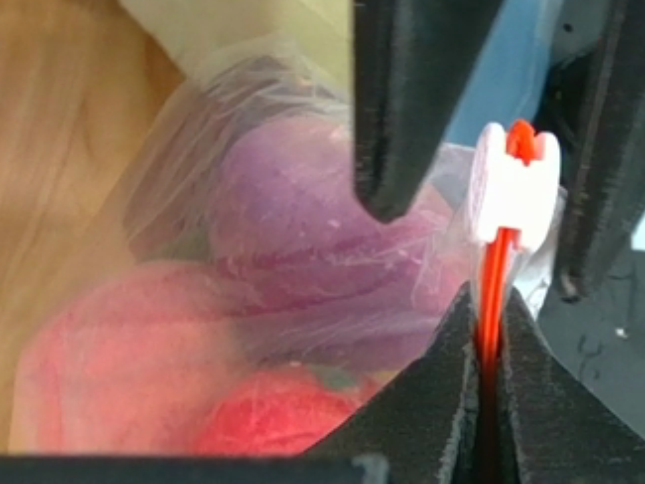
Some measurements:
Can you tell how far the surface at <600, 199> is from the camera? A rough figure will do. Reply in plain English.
The surface at <600, 199> appears at a camera distance of 5 in.
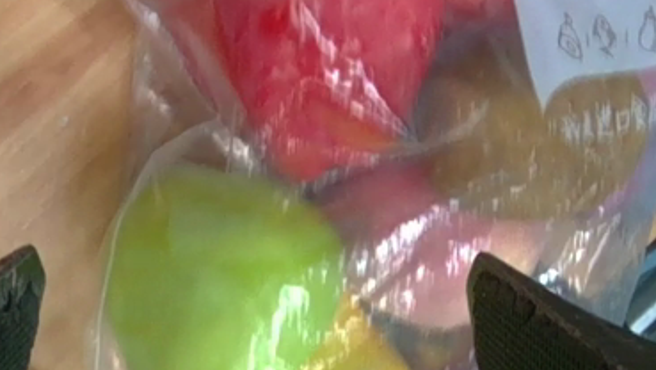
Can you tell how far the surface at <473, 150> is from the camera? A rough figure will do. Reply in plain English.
The surface at <473, 150> appears at a camera distance of 8 in.
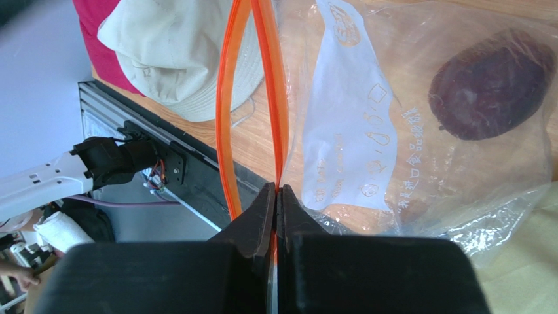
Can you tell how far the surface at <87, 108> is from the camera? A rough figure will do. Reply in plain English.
The surface at <87, 108> appears at a camera distance of 28 in.
